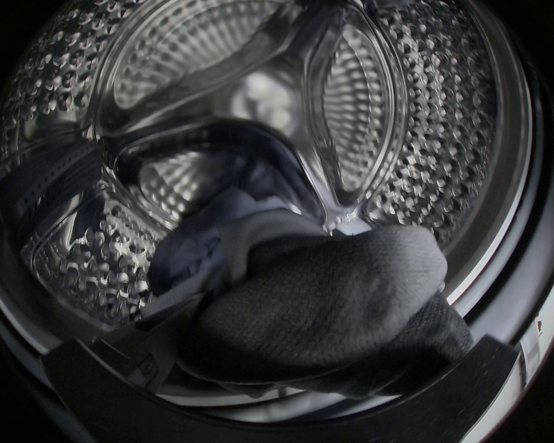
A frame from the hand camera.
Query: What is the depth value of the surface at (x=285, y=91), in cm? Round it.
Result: 14 cm
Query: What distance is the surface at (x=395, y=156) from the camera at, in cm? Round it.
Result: 23 cm
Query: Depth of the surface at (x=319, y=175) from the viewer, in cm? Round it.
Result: 22 cm
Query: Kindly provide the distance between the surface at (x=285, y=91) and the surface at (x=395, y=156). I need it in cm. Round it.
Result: 24 cm
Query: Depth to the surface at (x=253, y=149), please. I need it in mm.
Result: 185 mm
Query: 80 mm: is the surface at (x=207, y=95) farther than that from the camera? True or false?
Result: true
